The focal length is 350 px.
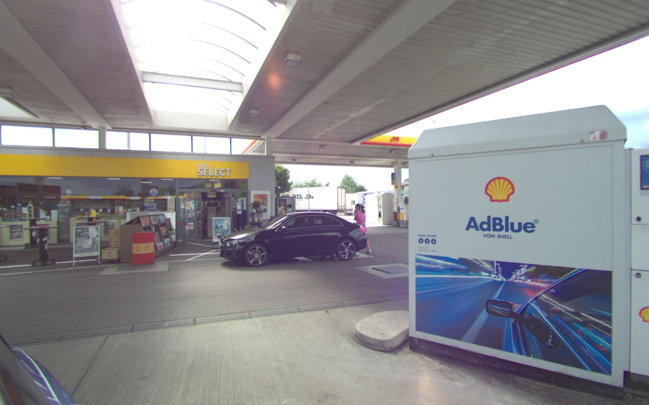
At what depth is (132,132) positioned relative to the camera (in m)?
15.4

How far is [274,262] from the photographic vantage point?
10.3m

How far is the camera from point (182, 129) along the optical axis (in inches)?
600

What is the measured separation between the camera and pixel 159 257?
11272 mm

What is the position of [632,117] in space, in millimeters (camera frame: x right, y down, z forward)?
(2303, -619, 2645)

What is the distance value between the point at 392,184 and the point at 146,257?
64.3 feet

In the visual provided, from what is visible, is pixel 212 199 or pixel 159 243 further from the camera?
pixel 212 199

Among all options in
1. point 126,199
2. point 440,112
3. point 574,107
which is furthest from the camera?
point 126,199

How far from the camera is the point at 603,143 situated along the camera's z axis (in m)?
2.75

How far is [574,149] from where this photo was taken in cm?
285

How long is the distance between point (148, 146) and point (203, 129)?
259 centimetres

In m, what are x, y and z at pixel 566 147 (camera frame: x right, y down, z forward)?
(1.98, -0.44, 2.88)

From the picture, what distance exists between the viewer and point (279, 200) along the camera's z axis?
17.4 m

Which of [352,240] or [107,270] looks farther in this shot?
[352,240]

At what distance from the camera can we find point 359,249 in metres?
10.6

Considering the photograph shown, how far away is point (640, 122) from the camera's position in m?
2.61

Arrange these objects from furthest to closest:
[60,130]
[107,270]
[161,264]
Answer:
[60,130] > [161,264] > [107,270]

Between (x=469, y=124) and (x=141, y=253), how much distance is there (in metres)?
9.36

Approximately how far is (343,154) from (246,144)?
646 centimetres

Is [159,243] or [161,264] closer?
[161,264]

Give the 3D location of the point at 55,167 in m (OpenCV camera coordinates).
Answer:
(-10.85, -1.36, 13.93)

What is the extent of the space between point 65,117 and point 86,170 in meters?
2.24

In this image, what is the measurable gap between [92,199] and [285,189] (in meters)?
24.0
